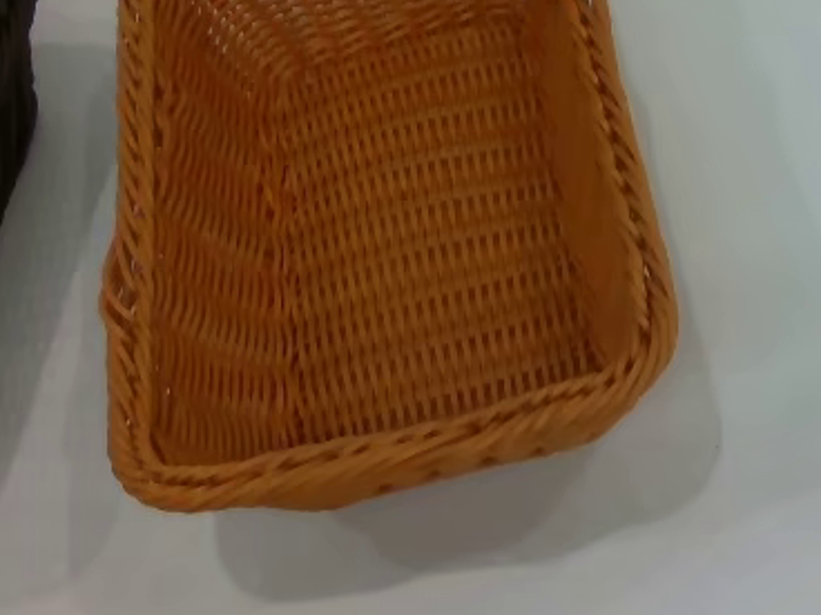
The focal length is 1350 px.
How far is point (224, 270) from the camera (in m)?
0.549
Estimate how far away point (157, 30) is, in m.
0.556
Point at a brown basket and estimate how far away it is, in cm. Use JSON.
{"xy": [373, 170], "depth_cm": 60.0}
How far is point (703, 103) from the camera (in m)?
0.598
